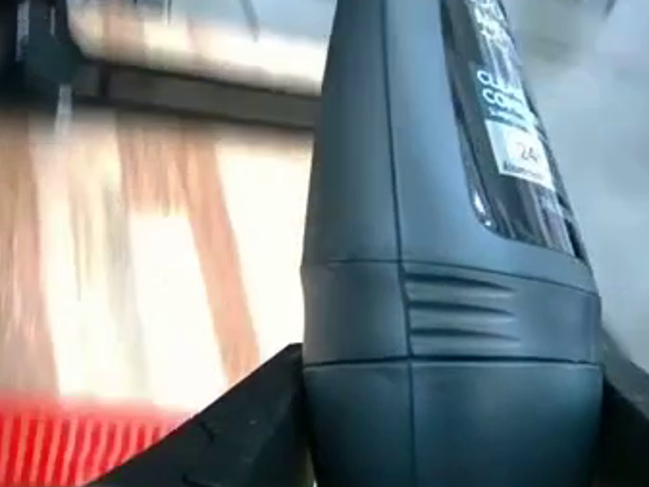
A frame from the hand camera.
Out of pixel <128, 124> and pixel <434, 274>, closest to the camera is pixel <434, 274>.
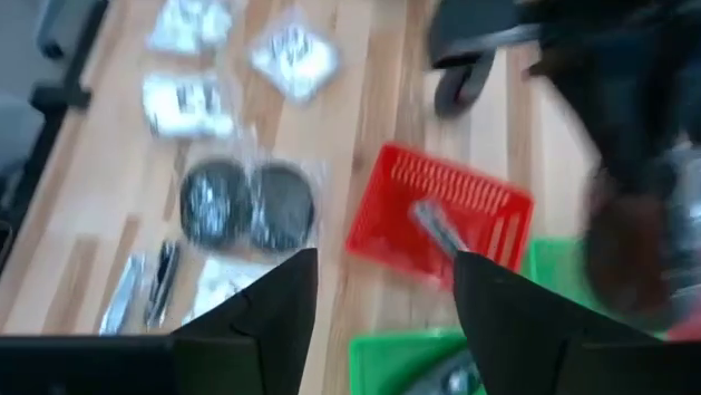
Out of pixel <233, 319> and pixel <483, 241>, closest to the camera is pixel <233, 319>.
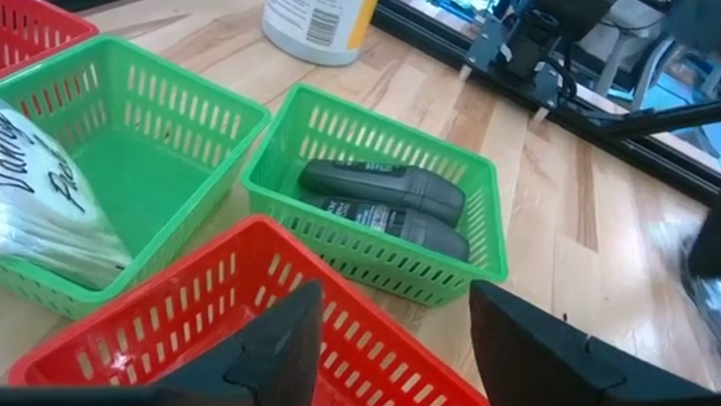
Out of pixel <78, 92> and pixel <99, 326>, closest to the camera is pixel <99, 326>.
